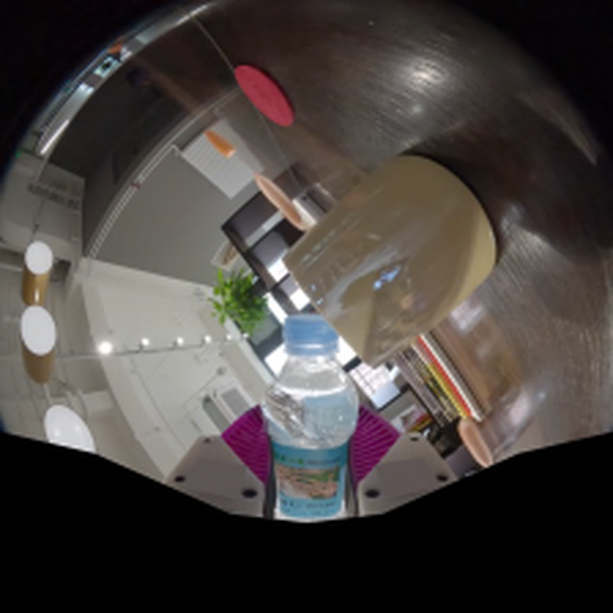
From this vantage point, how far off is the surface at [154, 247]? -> 3.54 m
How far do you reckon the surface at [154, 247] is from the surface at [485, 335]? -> 4.55 m
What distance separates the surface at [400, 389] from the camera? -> 1.50 m
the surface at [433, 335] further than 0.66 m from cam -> no
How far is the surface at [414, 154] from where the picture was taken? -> 0.12 m
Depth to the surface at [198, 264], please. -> 4.81 m
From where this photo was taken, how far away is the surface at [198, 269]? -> 4.96 m
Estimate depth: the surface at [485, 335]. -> 0.21 m
